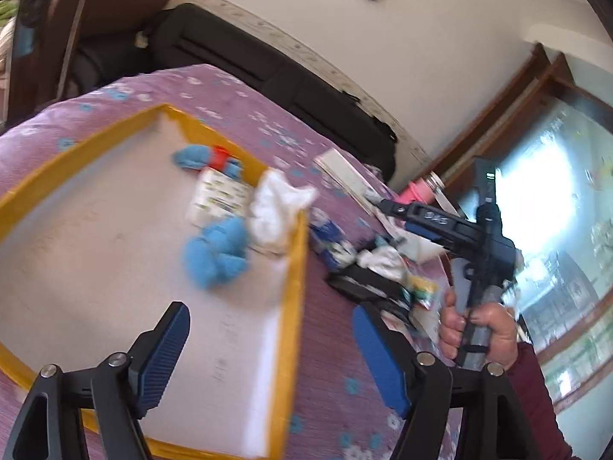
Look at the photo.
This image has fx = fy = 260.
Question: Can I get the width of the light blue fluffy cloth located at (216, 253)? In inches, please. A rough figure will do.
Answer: 2 in

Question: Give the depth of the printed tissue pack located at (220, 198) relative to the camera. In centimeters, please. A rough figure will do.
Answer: 26 cm

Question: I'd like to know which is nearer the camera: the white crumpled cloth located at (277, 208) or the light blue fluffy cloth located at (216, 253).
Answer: the light blue fluffy cloth

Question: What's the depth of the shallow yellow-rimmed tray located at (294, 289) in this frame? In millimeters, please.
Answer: 229 mm

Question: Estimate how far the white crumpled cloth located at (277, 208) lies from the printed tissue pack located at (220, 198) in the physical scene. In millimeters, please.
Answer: 69 mm

